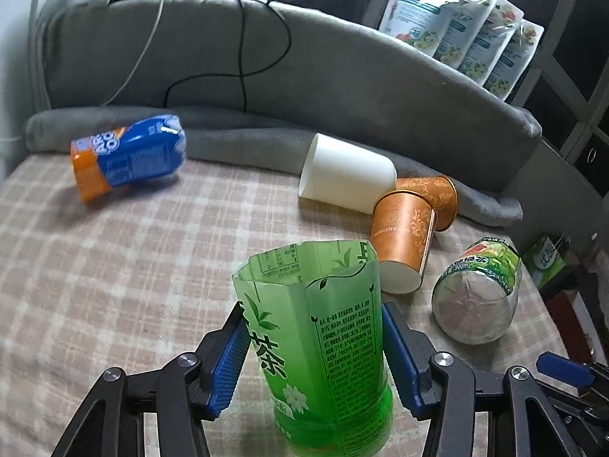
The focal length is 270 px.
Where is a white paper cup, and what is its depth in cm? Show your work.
Location: (344, 175)
Endpoints: (339, 206), (359, 147)
Span in pixels = √((359 − 339)² + (206 − 147)²) = 62 px
True span ≈ 6.7 cm
Depth = focal length × true span / span in pixels = 270 × 6.7 / 62 = 29.2 cm
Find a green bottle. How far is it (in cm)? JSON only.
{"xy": [310, 298], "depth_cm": 8.3}
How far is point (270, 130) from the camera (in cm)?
30.0
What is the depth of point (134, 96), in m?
0.265
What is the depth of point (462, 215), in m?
0.395
